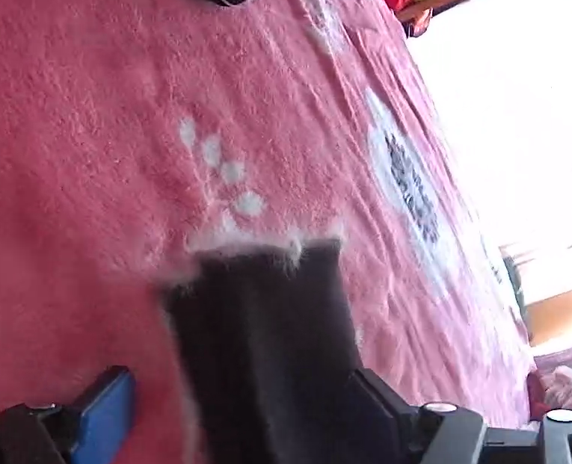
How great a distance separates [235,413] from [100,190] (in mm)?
83

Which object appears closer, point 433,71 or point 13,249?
point 13,249

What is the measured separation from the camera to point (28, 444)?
0.079 meters

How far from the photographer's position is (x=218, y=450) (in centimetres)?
17.3

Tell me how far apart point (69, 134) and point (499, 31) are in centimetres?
355.6

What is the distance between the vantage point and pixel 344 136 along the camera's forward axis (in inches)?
15.84

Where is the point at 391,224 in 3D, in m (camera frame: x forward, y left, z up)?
(0.438, -0.083, 0.006)

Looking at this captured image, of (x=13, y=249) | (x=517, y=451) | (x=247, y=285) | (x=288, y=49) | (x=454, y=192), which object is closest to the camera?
(x=517, y=451)

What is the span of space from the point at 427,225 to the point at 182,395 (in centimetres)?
43.1

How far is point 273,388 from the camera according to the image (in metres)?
0.178

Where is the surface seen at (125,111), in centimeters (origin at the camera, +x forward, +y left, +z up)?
(19.4, 5.8, 4.4)

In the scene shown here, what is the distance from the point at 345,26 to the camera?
570 mm

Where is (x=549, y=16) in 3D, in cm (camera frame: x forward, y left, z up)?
(305.7, -166.9, 135.5)

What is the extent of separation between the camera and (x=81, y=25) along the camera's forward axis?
0.188 meters

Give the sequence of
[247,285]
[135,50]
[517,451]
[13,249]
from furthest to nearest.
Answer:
1. [135,50]
2. [247,285]
3. [13,249]
4. [517,451]

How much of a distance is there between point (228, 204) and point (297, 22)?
244 millimetres

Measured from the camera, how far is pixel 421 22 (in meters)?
1.571

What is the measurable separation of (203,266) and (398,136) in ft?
1.448

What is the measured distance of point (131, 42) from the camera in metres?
0.212

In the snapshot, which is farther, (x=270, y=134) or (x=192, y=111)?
(x=270, y=134)

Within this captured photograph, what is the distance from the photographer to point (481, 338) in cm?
60.5

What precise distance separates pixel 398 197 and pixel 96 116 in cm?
35.8

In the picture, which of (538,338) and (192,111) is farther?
(538,338)
